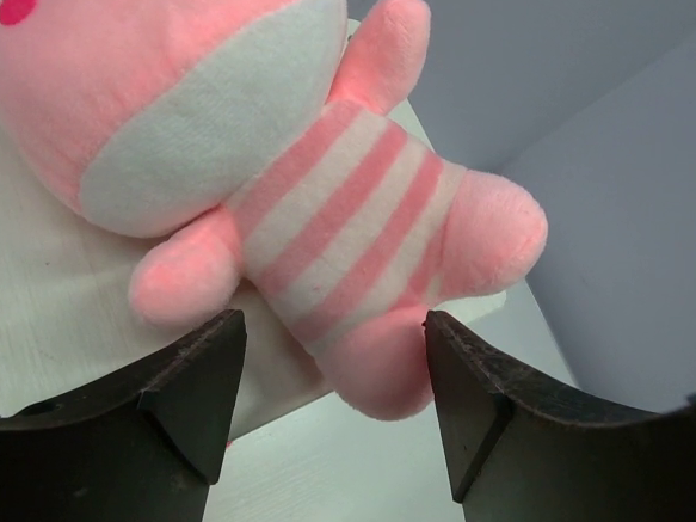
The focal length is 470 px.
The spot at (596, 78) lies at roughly 26.2 inches from the camera.
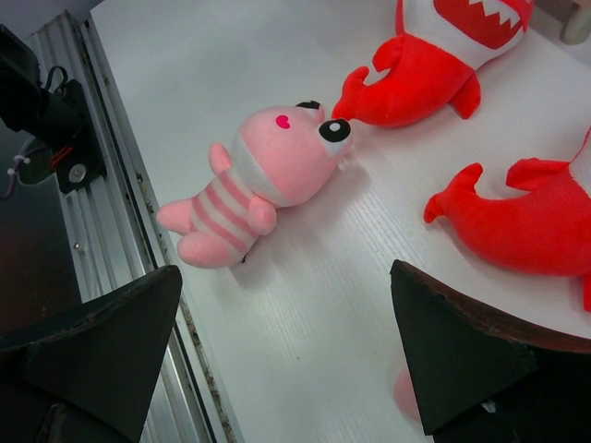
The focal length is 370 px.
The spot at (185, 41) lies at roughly 20.8 inches from the camera.
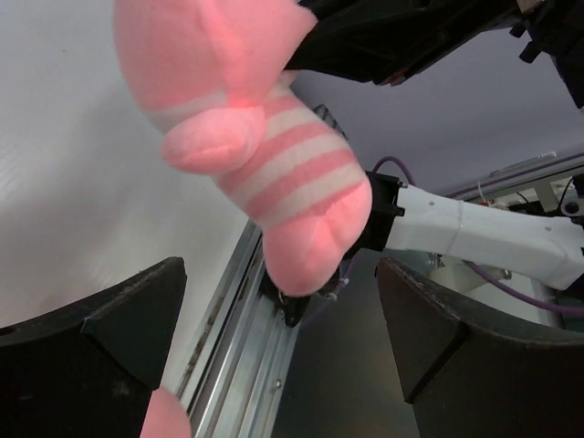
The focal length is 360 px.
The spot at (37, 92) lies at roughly 11.0 inches from the camera.
